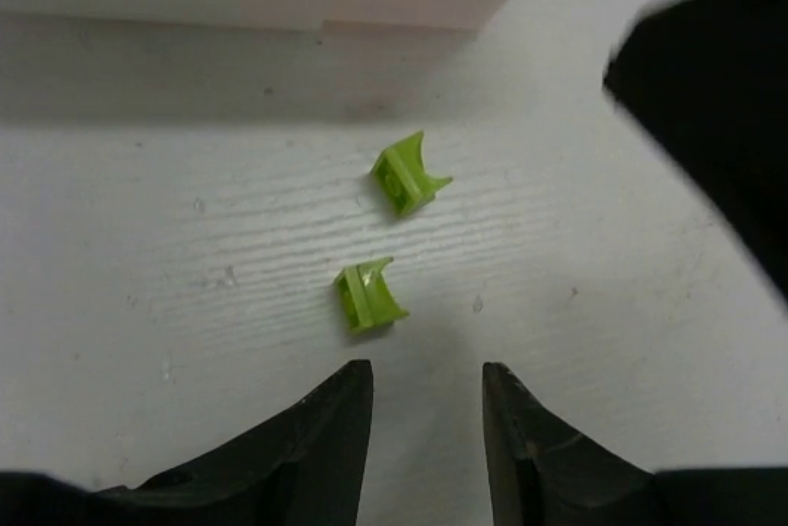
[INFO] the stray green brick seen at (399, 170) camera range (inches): 5.9
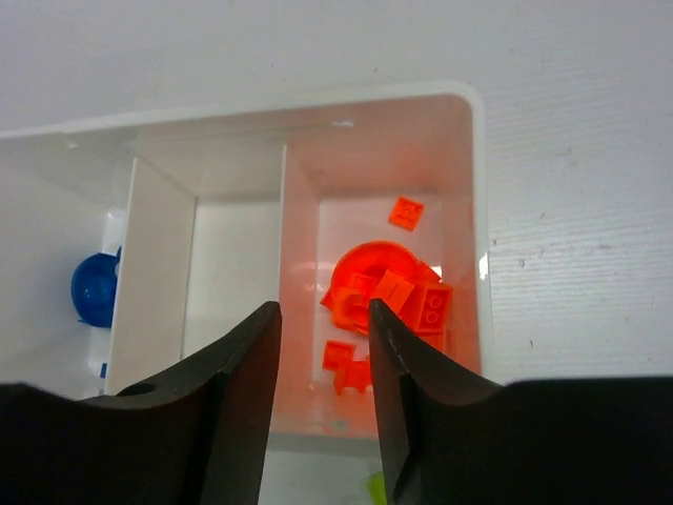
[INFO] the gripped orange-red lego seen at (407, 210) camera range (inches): 9.8
